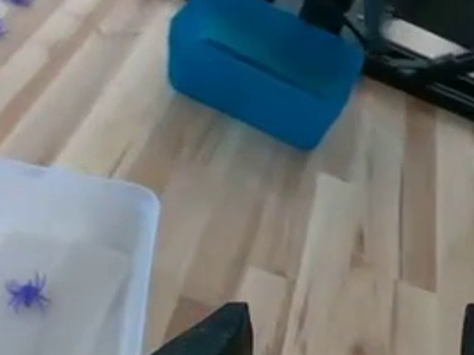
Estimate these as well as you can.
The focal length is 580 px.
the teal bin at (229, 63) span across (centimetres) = 18.1
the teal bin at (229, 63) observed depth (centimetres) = 53.9
